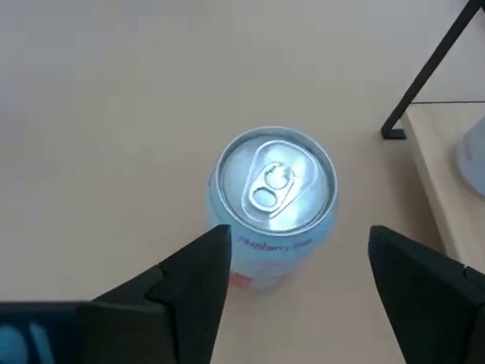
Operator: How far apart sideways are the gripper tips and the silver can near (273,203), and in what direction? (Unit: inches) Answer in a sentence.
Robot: The horizontal offset in the image from the tool tip to the silver can near (273,203) is 0.4 inches left.
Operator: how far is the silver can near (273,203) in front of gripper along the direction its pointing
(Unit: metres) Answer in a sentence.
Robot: The approach-axis offset between the TCP and the silver can near (273,203) is 0.030 metres.
